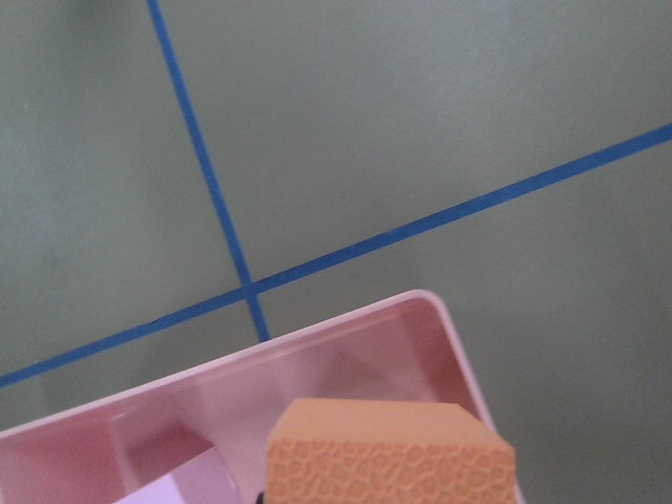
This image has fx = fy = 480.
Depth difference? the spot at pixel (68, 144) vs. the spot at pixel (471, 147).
0.099 metres.

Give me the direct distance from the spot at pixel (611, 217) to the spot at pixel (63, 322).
0.456 metres.

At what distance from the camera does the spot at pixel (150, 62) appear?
0.432 metres.

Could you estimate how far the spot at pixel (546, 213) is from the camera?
0.336 metres.

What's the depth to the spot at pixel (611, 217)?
0.324 metres.

